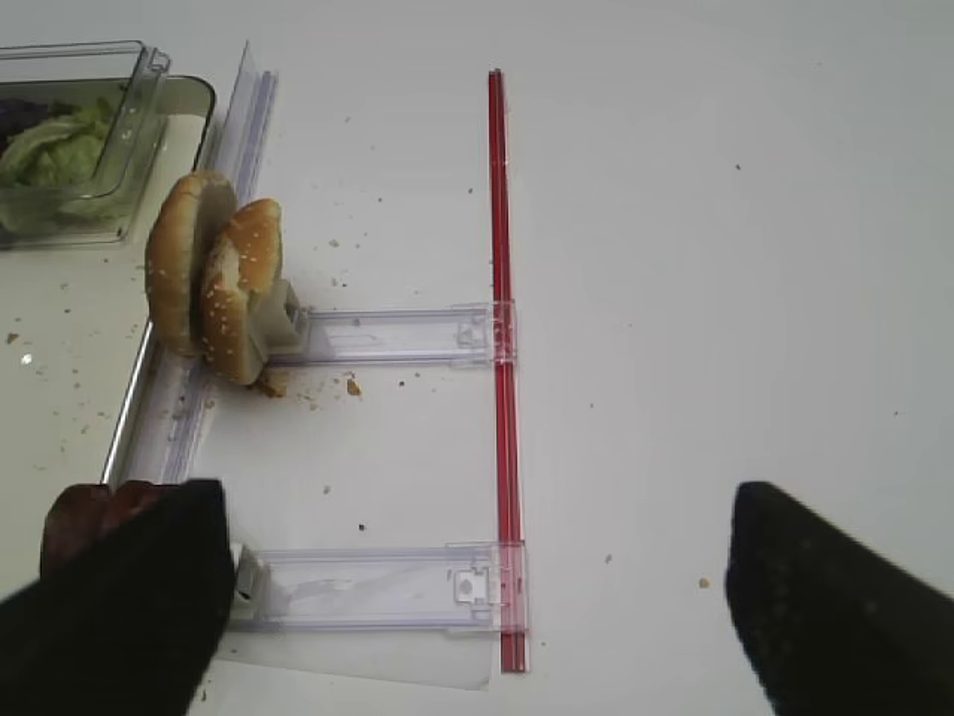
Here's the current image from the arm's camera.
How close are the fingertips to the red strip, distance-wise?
0.237 m
